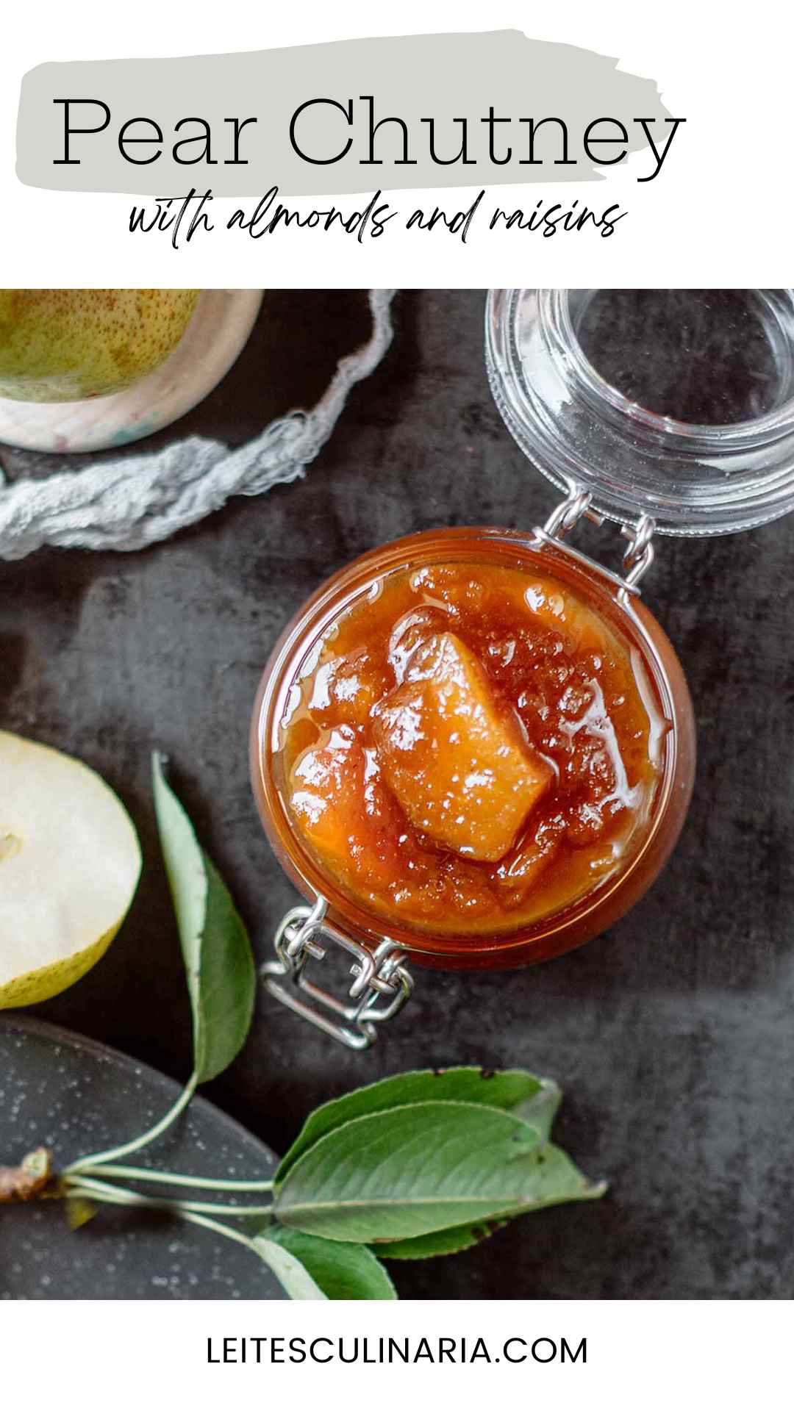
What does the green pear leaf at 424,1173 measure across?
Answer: 3.0cm
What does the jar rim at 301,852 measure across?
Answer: 9.7cm
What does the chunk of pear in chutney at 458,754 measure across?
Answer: 2.9cm
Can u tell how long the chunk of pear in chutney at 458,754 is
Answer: 4.7cm
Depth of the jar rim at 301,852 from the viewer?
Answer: 38.2cm
